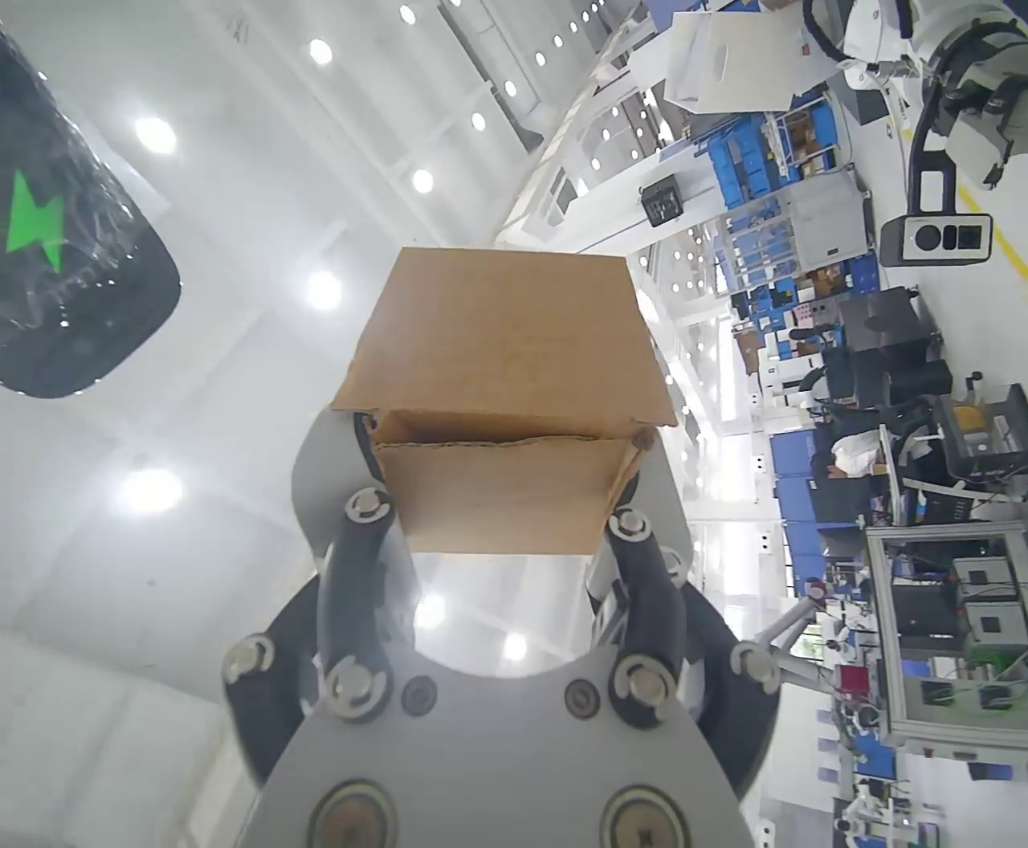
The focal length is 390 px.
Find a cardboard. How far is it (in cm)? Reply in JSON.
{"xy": [508, 378], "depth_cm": 10.0}
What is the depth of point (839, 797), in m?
4.468
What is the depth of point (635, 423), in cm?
9.7
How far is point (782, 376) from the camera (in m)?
4.099
